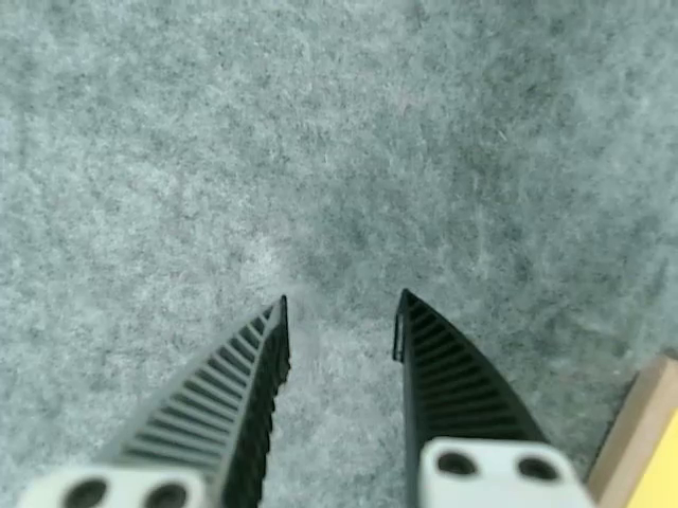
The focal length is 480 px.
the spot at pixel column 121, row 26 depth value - 13.0 centimetres
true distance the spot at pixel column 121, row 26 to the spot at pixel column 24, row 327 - 9.3 centimetres
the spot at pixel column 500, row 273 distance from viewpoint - 15.1 centimetres
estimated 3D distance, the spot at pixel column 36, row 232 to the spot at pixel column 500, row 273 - 14.0 centimetres
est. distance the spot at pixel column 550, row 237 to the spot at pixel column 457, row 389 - 7.9 centimetres
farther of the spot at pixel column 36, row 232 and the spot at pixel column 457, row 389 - the spot at pixel column 36, row 232
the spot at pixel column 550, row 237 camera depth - 15.0 centimetres
